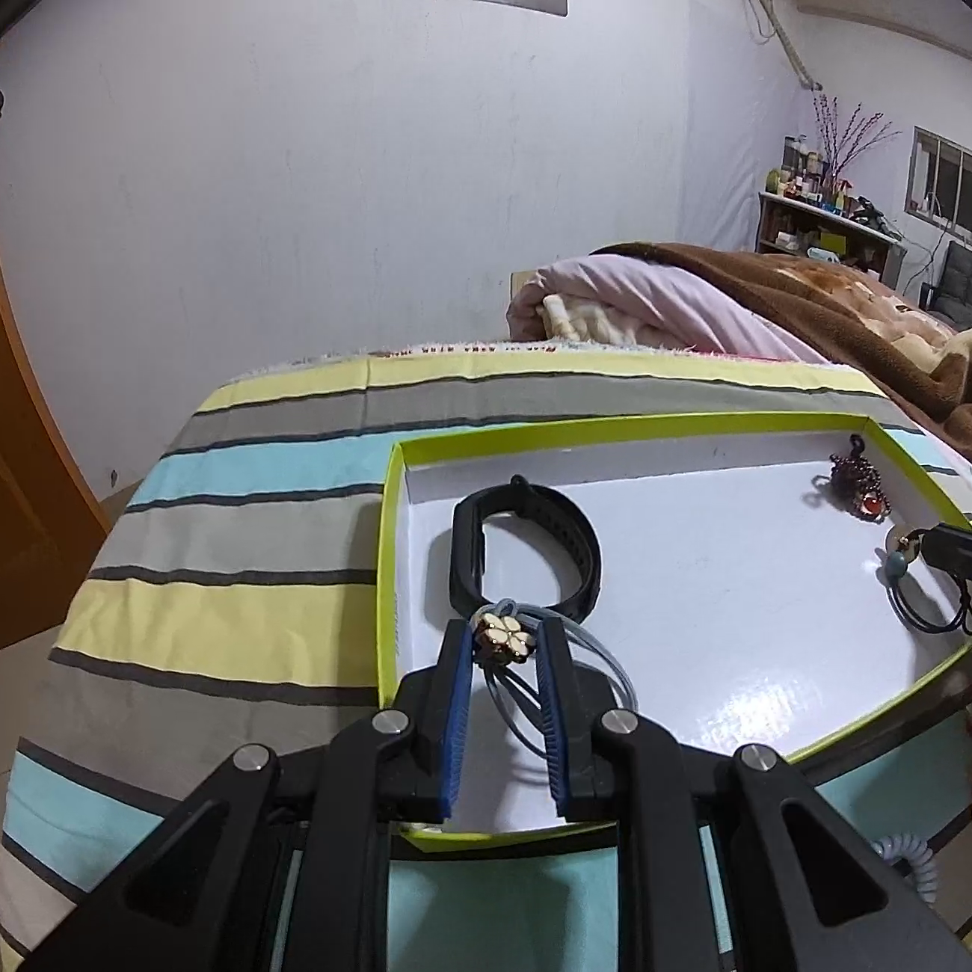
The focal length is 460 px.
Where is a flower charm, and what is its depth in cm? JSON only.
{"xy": [502, 635], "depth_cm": 11.5}
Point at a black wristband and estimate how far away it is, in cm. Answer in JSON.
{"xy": [539, 504], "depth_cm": 18.0}
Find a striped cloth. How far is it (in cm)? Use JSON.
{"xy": [219, 626], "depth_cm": 15.2}
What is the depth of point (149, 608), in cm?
15.4
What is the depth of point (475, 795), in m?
0.112
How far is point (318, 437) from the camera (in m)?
0.245
